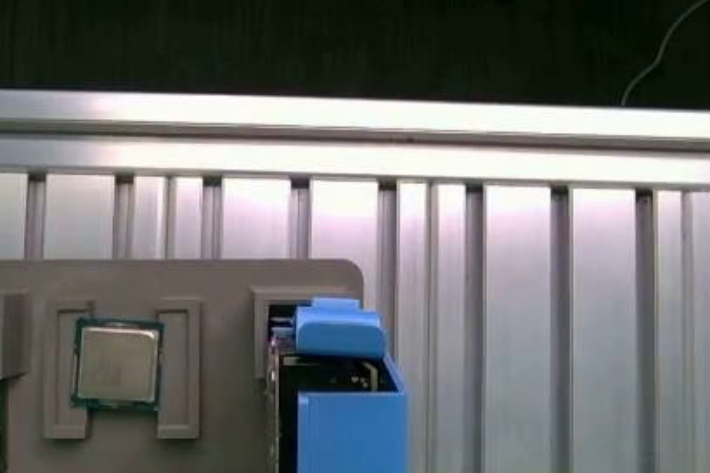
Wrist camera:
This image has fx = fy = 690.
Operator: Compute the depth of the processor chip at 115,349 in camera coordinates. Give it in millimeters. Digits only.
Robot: 285
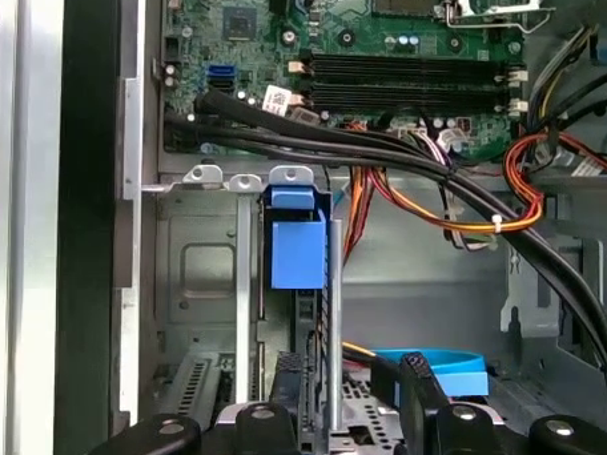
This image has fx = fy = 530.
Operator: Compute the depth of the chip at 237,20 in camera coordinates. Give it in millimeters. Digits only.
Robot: 342
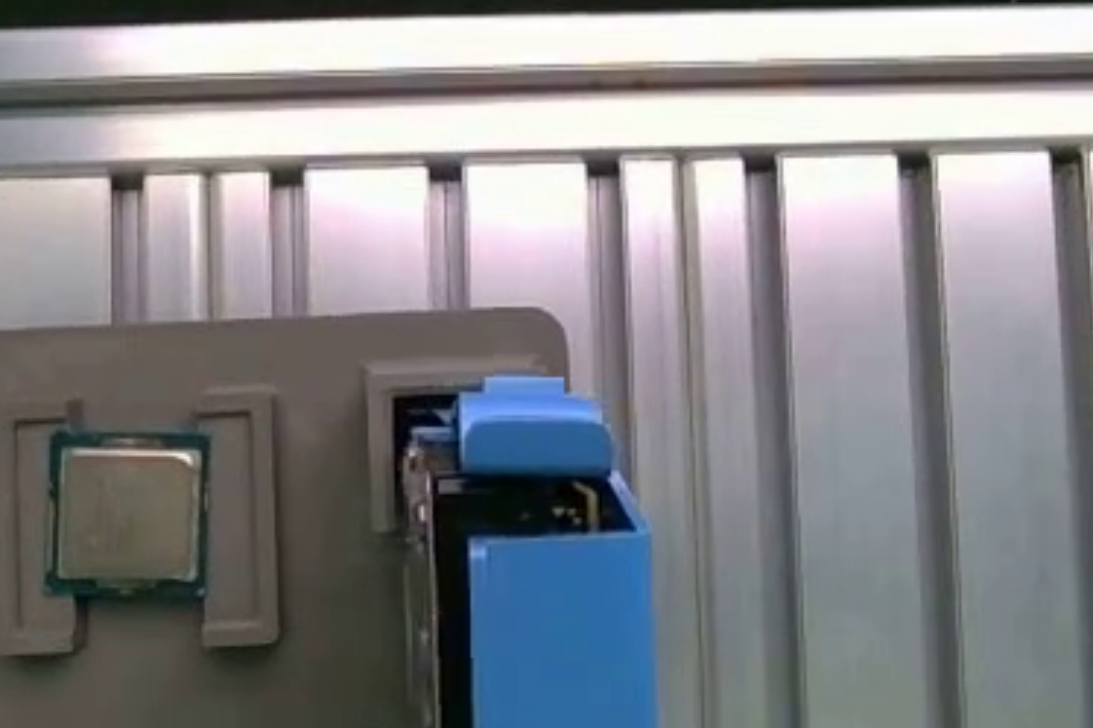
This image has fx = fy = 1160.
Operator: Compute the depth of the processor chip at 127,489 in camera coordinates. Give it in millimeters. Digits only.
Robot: 263
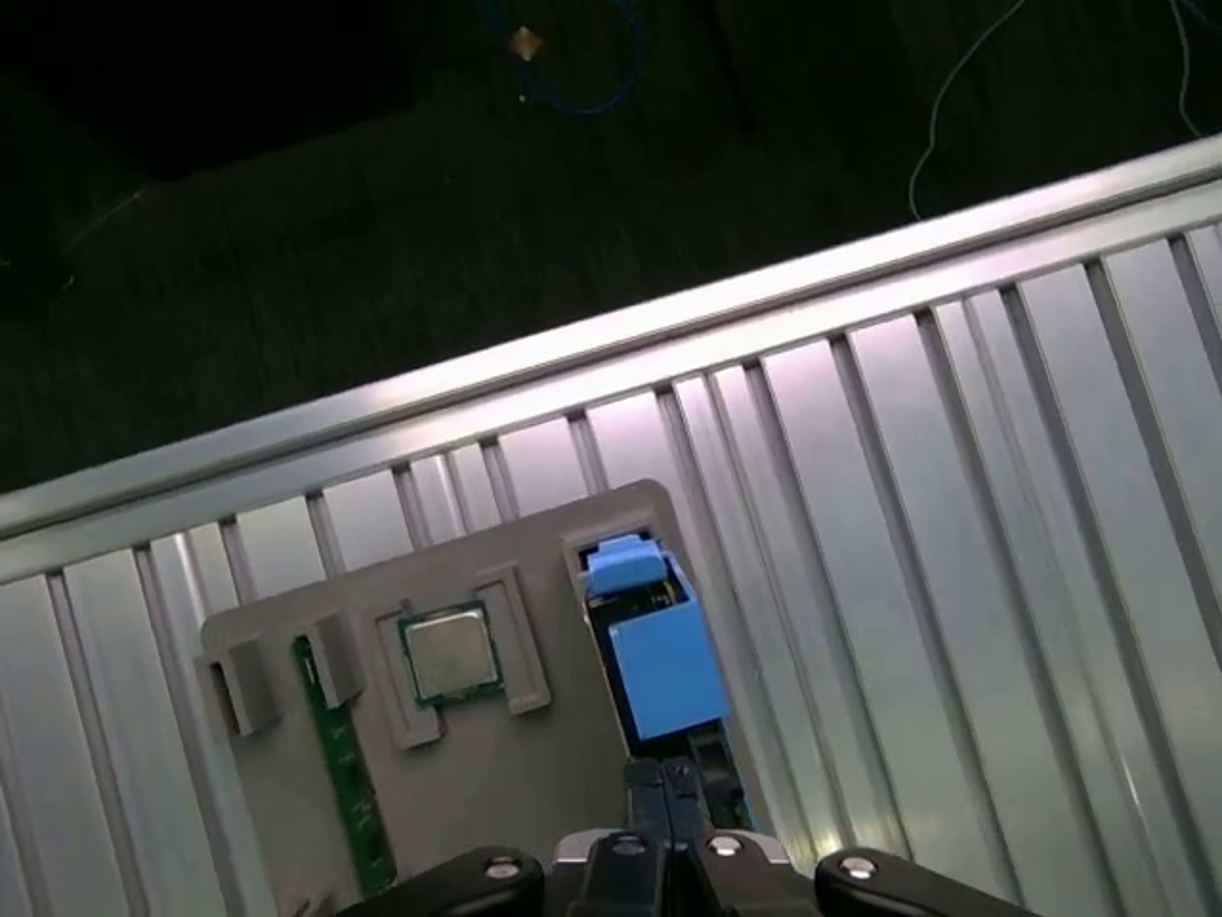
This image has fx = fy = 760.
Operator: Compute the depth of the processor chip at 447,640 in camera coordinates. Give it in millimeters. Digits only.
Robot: 303
